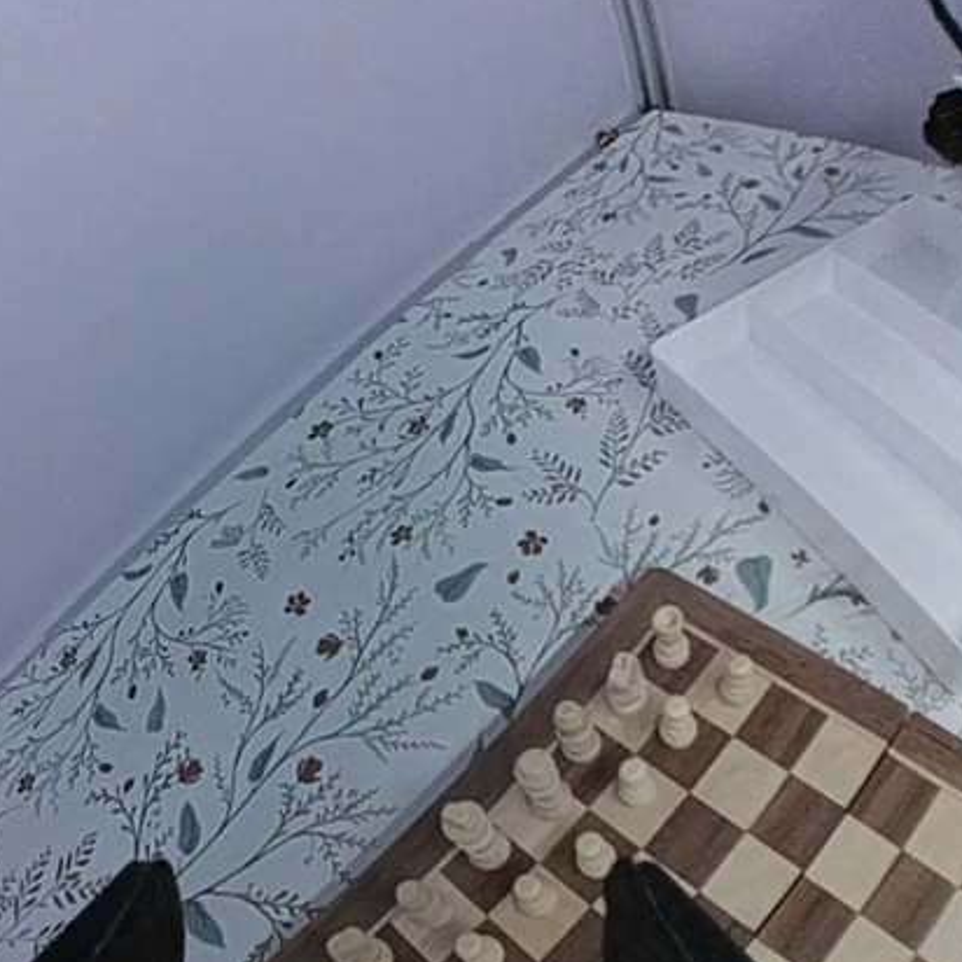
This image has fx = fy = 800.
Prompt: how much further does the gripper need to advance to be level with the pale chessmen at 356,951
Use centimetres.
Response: around 11.0 centimetres

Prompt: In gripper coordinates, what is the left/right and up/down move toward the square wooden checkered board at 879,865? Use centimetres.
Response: right by 18.8 centimetres, down by 14.5 centimetres

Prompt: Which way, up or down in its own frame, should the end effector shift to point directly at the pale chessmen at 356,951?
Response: down

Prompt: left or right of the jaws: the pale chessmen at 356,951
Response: left

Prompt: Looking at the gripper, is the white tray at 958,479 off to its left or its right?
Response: right

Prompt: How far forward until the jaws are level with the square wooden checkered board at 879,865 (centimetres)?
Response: around 9.9 centimetres

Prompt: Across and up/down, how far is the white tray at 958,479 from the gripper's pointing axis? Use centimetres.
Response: right by 29.0 centimetres, down by 4.9 centimetres

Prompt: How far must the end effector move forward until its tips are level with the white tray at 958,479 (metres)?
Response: around 0.247 metres

